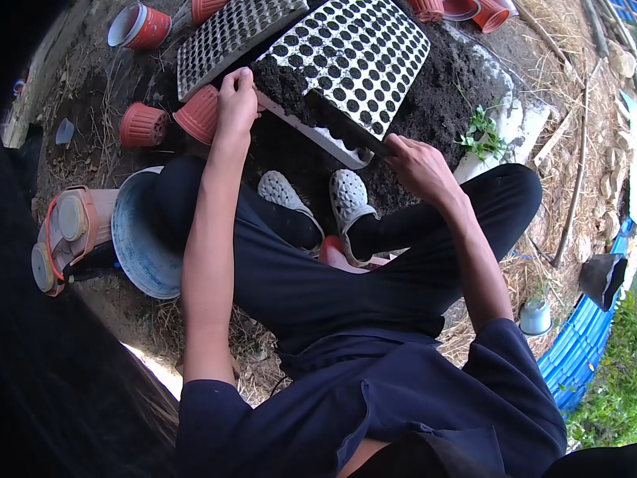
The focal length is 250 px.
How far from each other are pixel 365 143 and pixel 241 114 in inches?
9.00

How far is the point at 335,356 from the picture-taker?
1.347 feet

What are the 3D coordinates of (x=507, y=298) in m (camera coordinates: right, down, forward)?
(0.316, 0.102, 0.316)

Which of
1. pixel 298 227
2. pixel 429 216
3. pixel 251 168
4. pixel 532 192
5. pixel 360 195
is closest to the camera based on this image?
pixel 532 192

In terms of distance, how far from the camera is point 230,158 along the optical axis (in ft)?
0.93

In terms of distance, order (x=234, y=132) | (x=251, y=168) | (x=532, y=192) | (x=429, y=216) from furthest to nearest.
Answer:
(x=251, y=168), (x=429, y=216), (x=532, y=192), (x=234, y=132)

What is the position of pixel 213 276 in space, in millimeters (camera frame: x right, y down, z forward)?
(-138, 47, 298)

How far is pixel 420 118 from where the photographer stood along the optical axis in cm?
59.9

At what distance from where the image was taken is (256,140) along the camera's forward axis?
28.06 inches

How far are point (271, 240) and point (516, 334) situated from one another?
41.6cm

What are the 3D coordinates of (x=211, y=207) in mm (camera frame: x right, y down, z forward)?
(-135, -40, 286)

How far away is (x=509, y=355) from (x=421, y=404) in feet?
0.45

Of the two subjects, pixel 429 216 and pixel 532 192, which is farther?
pixel 429 216

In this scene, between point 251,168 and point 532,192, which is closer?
point 532,192

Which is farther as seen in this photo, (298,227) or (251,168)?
(251,168)

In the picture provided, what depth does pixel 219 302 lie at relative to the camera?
309 millimetres

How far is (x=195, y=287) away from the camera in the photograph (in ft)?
0.95

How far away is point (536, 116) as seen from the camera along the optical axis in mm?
613

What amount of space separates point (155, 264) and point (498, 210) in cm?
83.9

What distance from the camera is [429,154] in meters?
0.35

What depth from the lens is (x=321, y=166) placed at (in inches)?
28.52

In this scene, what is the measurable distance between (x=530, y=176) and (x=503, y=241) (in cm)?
14.8

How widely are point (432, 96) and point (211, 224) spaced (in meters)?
0.67
